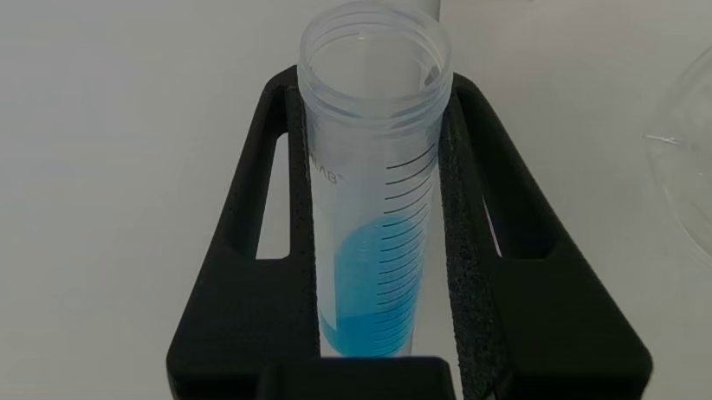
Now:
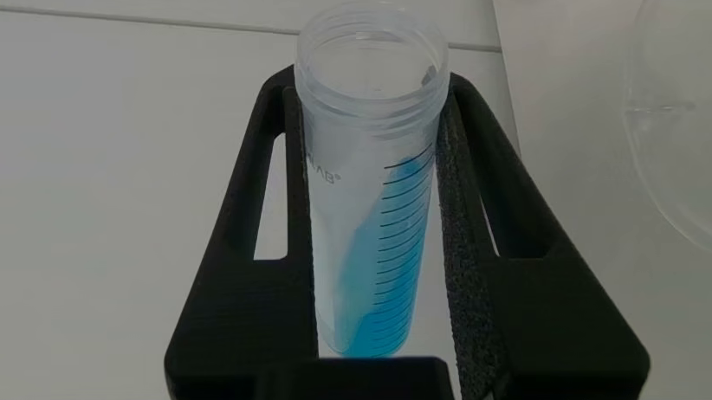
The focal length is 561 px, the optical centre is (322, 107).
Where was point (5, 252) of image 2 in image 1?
out of view
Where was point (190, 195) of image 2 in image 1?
[112, 79]
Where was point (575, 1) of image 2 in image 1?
[530, 10]
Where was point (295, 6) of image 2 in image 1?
out of view
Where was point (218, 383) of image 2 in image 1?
on the gripper
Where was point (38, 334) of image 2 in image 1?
out of view
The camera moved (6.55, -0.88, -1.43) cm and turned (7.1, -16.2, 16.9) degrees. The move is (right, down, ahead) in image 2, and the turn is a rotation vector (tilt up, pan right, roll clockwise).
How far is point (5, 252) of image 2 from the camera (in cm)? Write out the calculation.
Same point in image 1: out of view, so can't triangulate
Depth by eye ≈ 33.7 cm
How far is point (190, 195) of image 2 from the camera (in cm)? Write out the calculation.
Same point in image 1: (112, 79)
Lens distortion: small
Corrected for the turn = (112, 79) rotated by (-7.1, 16.2, -16.9) degrees = (288, 184)
Disparity in x = 288 - 190 = 98 px
Pixels from centre = 288 - 322 = -34 px
Depth = (focal length * move right - pixels from centre * move ahead) / disparity = (561 * 6.55 - (-34) * (-1.43)) / 98 = (3674.55 - 48.62) / 98 = 3625.93 / 98 = 37.0 cm
